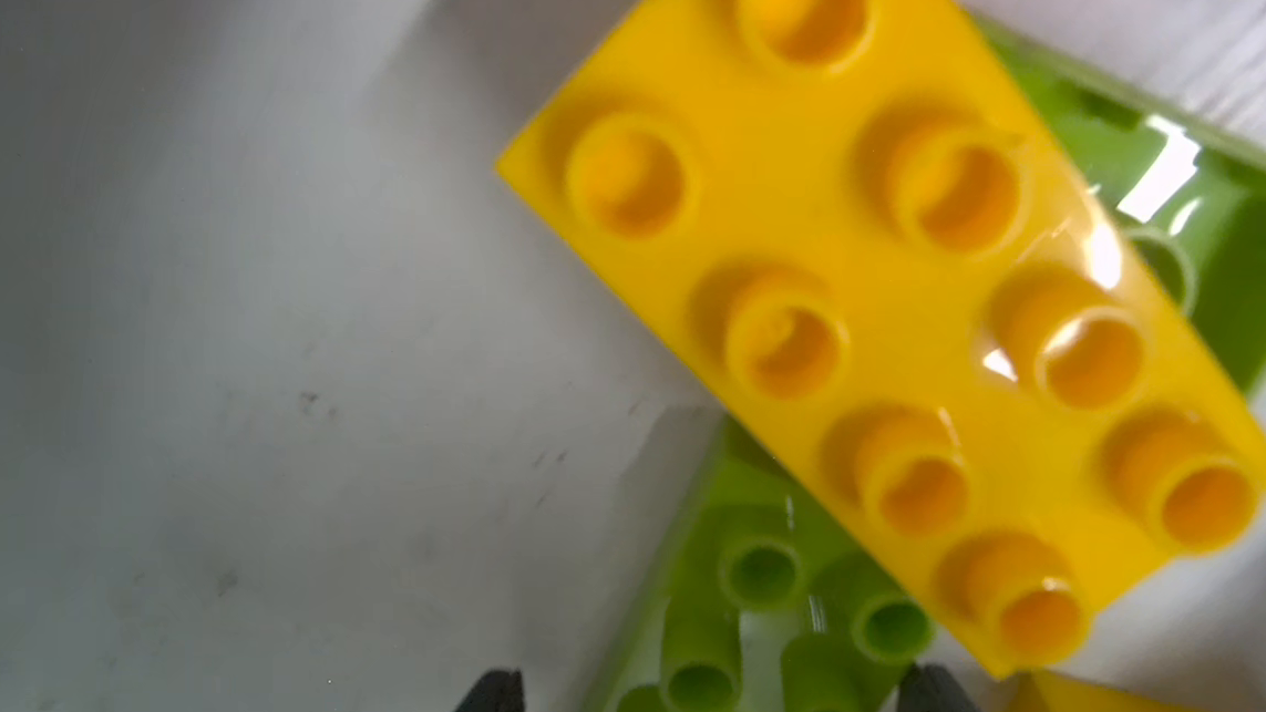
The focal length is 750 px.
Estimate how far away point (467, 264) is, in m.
0.083
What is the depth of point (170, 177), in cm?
8.0
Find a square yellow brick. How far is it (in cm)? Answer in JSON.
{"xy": [796, 163], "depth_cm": 5.5}
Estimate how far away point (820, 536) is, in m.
0.081
